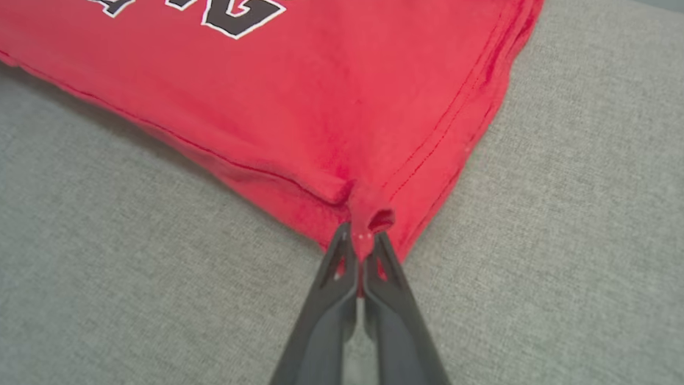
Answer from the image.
In this image, the depth of pixel (640,163) is roughly 16.8 centimeters.
Seen from the camera, pixel (589,26) lies at a depth of 22.2 centimeters.
Of the two, pixel (198,239) and pixel (110,34), the farther is pixel (110,34).
Measured from the camera, pixel (457,95) is 17.6 centimeters away.
